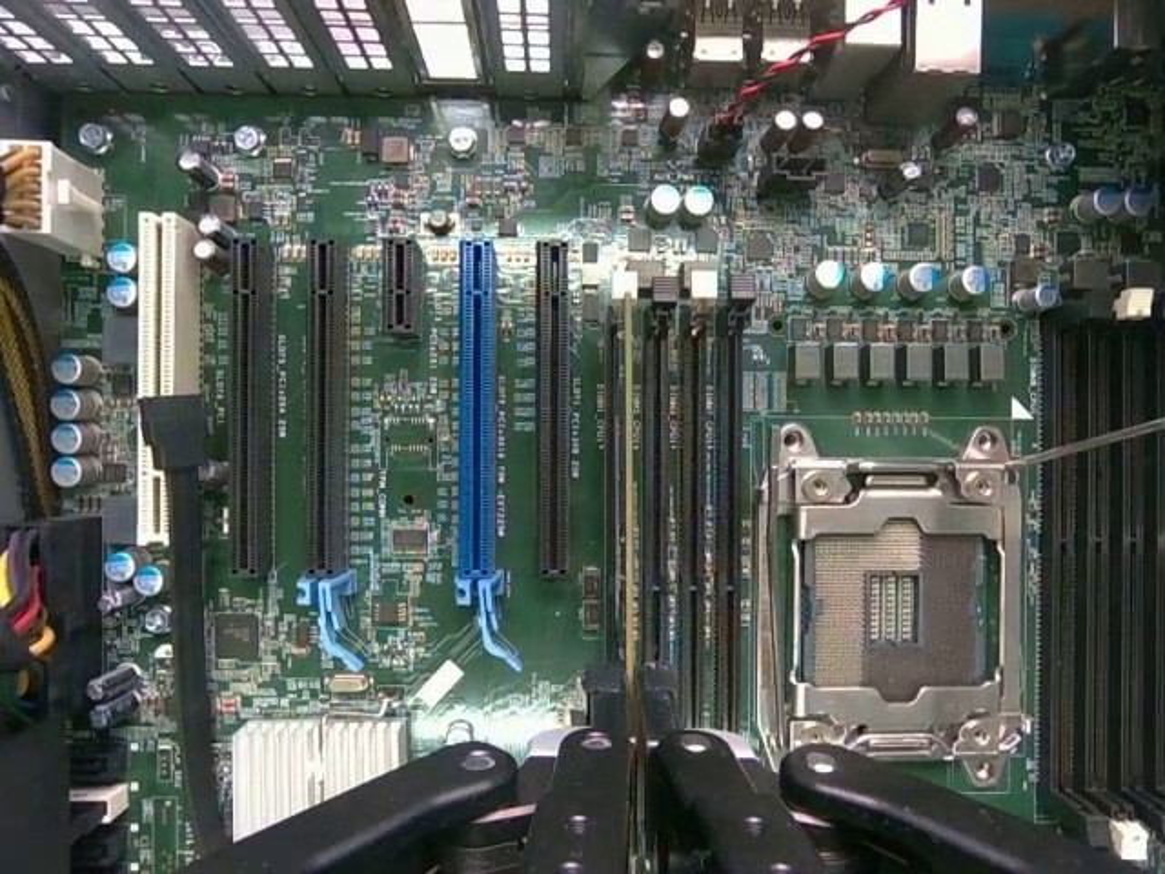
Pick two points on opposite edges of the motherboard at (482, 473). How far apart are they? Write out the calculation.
Actual size ≈ 26.4 cm
Opposite edges: (62, 485), (1014, 459)
Apparent size = √((1014 − 62)² + (485 − 459)²) = 952 px
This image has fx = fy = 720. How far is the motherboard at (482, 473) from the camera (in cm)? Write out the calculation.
Distance = focal length × actual size ÷ apparent size = 720 × 26.4 ÷ 952 = 20.0 cm
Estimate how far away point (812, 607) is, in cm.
20.1
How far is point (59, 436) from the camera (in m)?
0.190
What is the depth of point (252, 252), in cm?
19.1
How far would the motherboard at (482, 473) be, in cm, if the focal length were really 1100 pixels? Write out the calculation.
Distance = focal length × actual size ÷ apparent size = 1100 × 26.4 ÷ 952 = 30.5 cm
